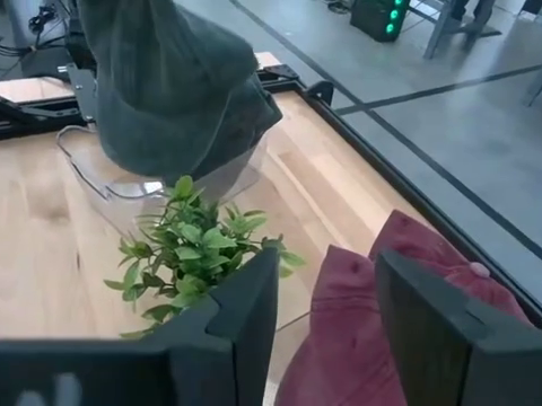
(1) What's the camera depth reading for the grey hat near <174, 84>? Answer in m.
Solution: 0.405 metres.
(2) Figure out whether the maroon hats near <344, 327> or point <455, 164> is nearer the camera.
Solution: the maroon hats near <344, 327>
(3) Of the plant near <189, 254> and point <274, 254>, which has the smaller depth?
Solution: The closer one is point <274, 254>.
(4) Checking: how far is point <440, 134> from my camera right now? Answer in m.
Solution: Roughly 2.324 metres from the viewpoint.
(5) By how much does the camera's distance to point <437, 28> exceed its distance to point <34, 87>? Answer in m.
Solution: Point <437, 28> is 2.467 metres farther back.
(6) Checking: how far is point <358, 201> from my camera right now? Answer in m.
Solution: Estimated at 0.591 metres.
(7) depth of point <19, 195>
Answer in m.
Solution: Roughly 0.544 metres from the viewpoint.
